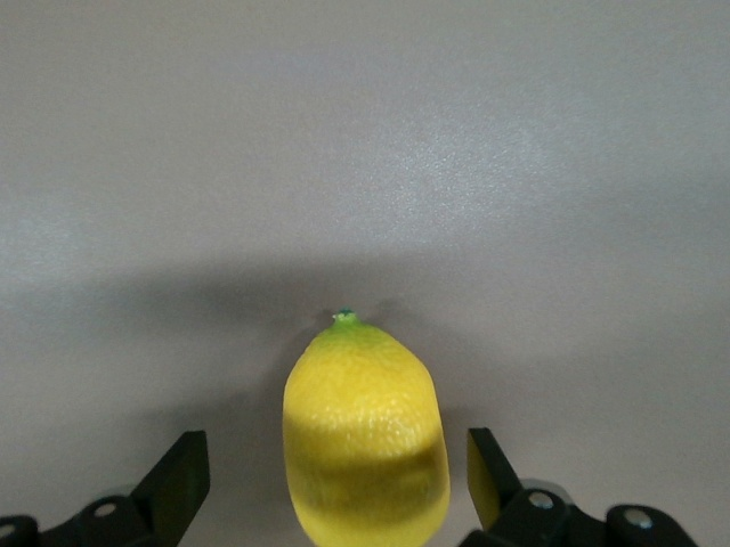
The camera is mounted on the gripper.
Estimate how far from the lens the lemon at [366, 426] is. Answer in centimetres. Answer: 13.6
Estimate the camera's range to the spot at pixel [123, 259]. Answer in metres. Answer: 0.186
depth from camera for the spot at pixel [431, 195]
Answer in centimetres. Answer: 18.4
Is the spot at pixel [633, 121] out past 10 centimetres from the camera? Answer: Yes
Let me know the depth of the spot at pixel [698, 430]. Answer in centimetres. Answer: 19.3
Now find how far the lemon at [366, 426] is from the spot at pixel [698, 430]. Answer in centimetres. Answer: 15.9
